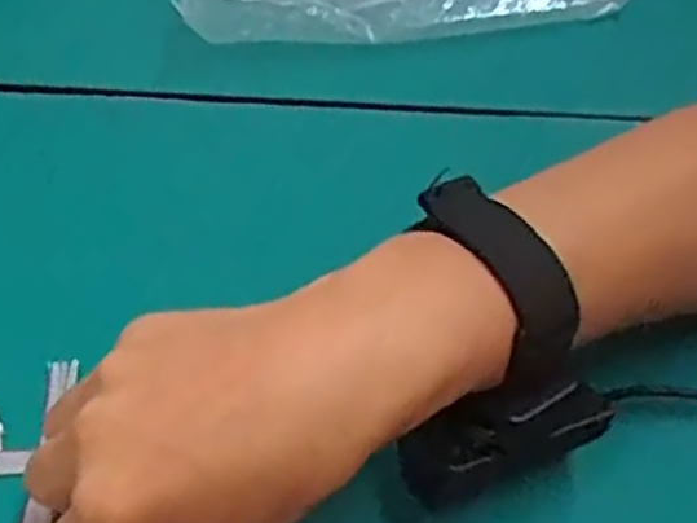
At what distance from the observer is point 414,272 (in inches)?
10.87

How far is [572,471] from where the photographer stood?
0.334 m

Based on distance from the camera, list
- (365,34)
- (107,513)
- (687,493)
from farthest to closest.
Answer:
(365,34) → (687,493) → (107,513)

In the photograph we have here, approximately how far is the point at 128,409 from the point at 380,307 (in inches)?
3.10

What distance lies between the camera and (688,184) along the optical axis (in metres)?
0.309

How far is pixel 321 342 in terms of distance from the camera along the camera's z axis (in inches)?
10.22

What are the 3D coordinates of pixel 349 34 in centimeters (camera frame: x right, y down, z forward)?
(0.1, -12.2, 47.8)

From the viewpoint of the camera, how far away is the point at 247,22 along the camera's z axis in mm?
480

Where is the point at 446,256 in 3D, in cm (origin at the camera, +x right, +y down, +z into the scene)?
(3.0, -0.2, 28.1)

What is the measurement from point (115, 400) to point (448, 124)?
25.6 centimetres

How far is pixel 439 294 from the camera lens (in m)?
0.270

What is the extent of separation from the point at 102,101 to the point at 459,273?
0.918ft

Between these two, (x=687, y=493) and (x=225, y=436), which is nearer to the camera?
(x=225, y=436)

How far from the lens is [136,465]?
25.1 centimetres

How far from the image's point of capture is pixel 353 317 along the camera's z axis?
0.873 feet

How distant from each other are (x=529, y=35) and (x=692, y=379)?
0.226m

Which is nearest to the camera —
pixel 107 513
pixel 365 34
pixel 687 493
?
pixel 107 513

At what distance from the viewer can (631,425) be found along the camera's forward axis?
34.3 cm

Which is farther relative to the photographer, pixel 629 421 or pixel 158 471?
pixel 629 421

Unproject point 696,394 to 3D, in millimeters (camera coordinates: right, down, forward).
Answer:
(130, 49, 353)

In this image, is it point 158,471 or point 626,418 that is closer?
point 158,471

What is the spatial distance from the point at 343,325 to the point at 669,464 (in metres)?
0.147

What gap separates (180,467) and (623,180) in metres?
0.175
